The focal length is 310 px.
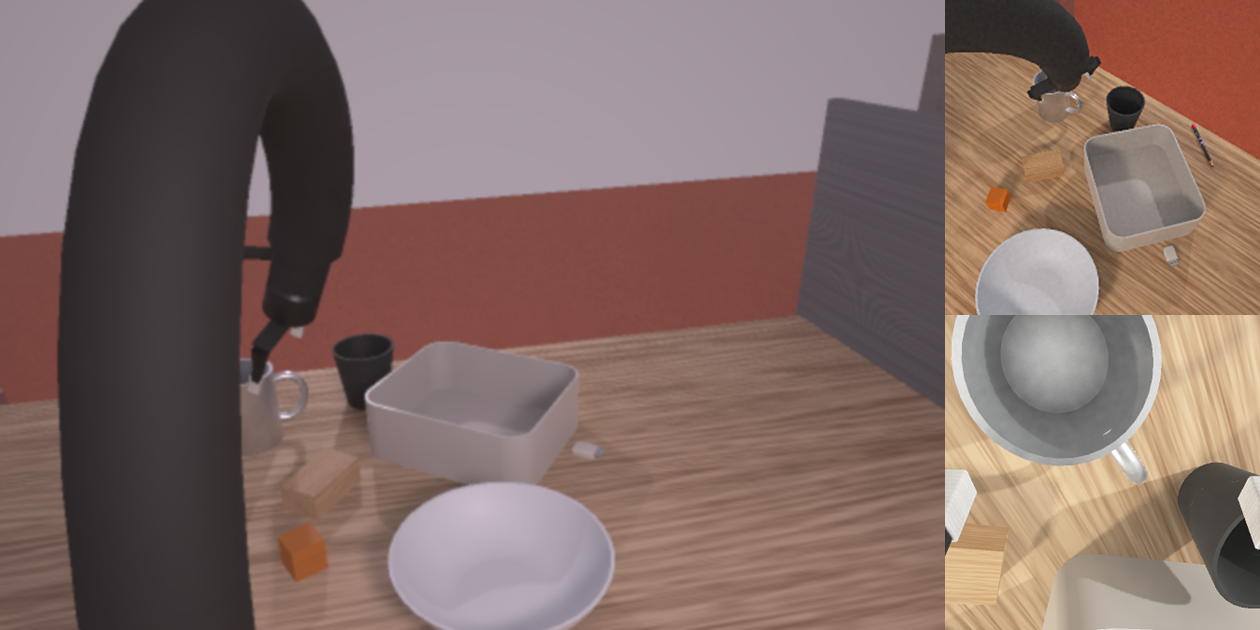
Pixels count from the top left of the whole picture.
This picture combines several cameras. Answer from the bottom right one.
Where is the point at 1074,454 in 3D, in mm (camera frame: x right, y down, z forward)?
(-11, -7, 119)

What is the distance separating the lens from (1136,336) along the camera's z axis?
0.12 metres

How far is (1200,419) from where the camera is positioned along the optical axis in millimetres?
217

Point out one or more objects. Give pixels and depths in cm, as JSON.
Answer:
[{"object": "cup", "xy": [1239, 554], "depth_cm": 21.9}, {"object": "block", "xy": [961, 565], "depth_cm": 19.7}, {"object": "mug", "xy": [1058, 359], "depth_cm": 18.3}]

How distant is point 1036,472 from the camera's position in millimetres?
212

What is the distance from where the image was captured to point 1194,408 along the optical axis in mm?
213

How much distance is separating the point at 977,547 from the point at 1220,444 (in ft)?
0.60

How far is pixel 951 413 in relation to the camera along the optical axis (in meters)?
0.19

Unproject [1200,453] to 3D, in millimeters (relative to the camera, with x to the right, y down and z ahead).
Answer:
(73, -14, 227)

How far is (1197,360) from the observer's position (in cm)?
20.1

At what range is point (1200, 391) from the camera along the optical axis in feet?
0.69

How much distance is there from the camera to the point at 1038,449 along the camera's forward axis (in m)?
0.12

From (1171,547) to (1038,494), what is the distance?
11.9 cm
